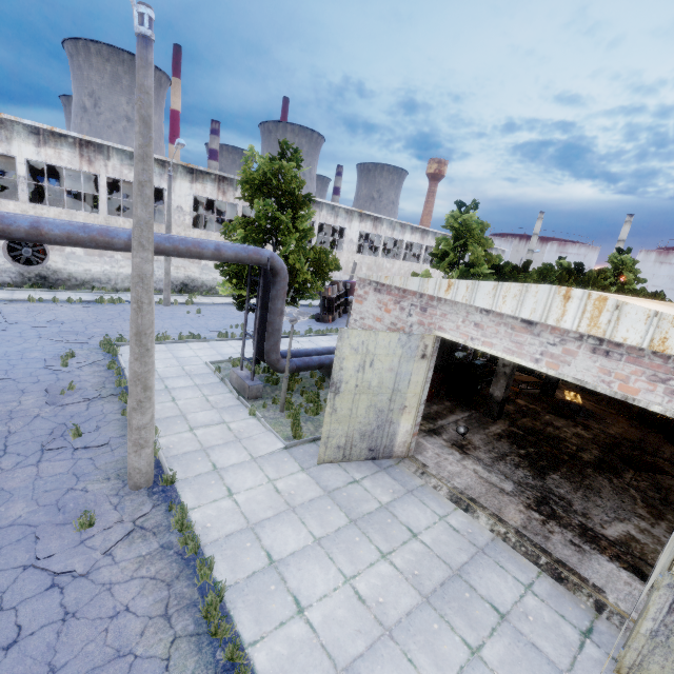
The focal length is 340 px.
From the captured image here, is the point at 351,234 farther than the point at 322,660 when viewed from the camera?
Yes

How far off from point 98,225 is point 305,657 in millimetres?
9897

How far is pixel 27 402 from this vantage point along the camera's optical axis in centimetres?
997

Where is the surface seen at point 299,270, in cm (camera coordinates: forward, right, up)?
(1362, -151, 270)

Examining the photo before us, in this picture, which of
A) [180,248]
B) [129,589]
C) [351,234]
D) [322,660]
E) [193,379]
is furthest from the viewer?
[351,234]

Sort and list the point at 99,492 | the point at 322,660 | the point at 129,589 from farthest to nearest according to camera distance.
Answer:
1. the point at 99,492
2. the point at 129,589
3. the point at 322,660

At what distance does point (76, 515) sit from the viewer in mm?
6602

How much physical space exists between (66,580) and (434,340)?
28.9ft

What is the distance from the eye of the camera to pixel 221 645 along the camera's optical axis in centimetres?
494

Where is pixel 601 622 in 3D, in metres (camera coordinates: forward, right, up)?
(6.19, 4.86, -5.25)

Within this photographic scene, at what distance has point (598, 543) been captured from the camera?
26.1ft

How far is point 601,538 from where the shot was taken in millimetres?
8141

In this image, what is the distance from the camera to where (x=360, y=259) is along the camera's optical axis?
39406 mm

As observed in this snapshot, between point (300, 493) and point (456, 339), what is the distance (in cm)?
546

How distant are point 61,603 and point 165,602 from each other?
1.49 meters

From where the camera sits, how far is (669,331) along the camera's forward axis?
5.48 metres

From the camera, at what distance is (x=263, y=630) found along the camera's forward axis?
5.21m

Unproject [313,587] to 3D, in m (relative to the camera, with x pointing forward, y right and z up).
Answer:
(5.98, -0.42, -4.44)

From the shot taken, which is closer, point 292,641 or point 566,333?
point 292,641

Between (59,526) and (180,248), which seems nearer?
(59,526)

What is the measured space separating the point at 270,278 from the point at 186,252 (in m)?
3.48

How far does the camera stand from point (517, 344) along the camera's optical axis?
7.54 meters

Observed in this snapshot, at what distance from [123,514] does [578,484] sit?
12.1 meters
